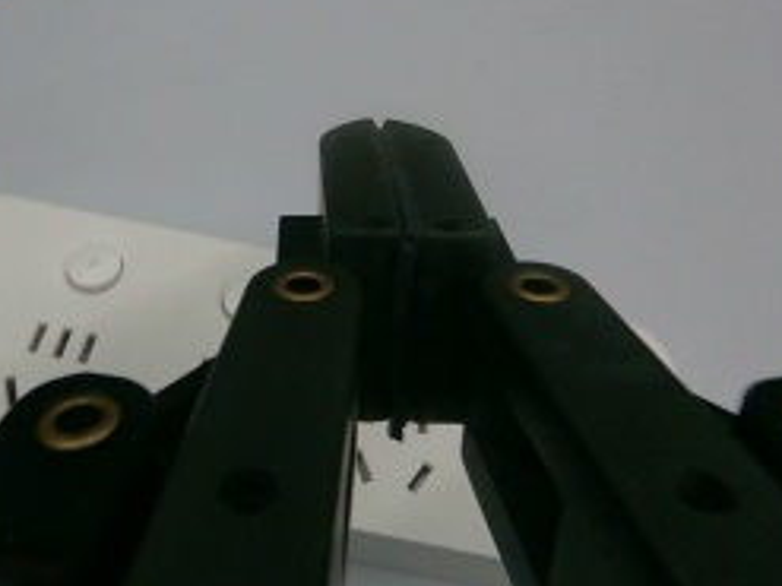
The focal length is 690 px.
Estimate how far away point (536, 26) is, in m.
0.318
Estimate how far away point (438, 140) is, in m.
0.109
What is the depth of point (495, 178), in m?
0.261
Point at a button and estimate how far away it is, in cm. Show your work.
Position in the image: (93, 267)
Endpoints: (74, 286), (112, 248)
Size in pixels = √((112 − 74)² + (286 − 248)²) = 54 px
Actual size ≈ 1.4 cm
Distance from the camera = focal length × actual size ÷ size in pixels = 690 × 1.4 ÷ 54 = 17.9 cm
